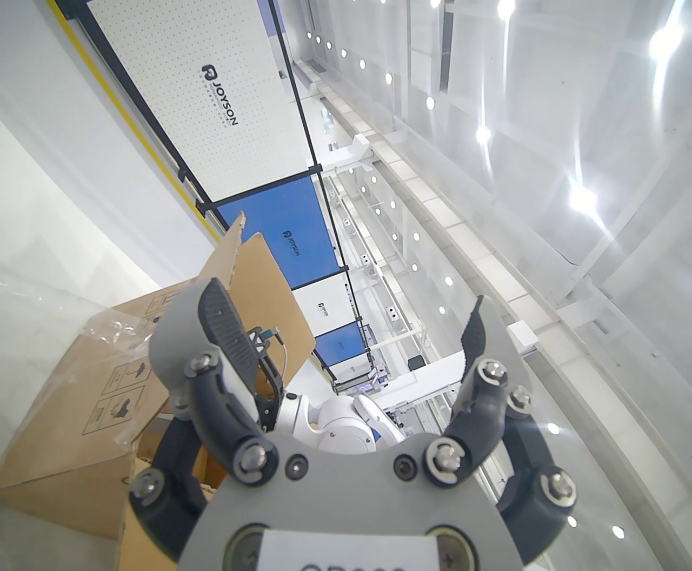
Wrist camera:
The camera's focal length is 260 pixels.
* **range delta the spot at pixel (543, 112) minus the spot at pixel (136, 69):** 2.7 meters
* **farther from viewpoint the spot at pixel (175, 239) vs the spot at pixel (129, 356):** the spot at pixel (175, 239)
* **the spot at pixel (228, 112) depth value:** 1.8 meters
* **the spot at pixel (222, 193) distance from lens:** 2.3 meters
* **the spot at pixel (205, 45) depth estimate:** 1.5 meters
